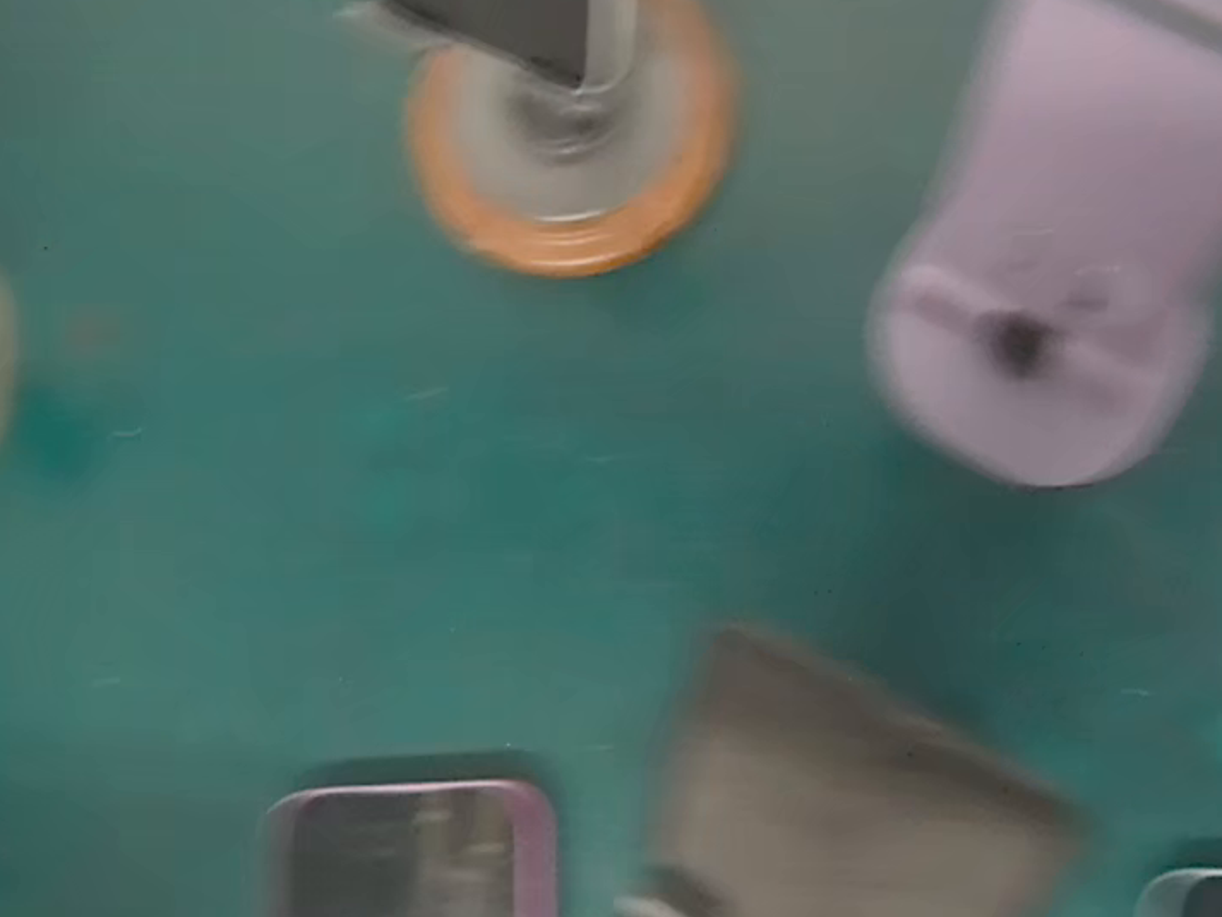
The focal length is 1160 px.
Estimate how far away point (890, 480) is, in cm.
32.5
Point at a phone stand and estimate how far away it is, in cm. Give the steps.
Pixel: (557, 182)
Edges: (420, 191), (734, 92)
Size in pixels = sqrt((734 - 420)^2 + (191 - 92)^2) = 329 px
Physical size ≈ 9.8 cm
Depth = focal length * physical size / size in pixels = 1160 * 9.8 / 329 = 34.6 cm
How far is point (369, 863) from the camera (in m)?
0.312
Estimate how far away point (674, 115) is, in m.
0.342
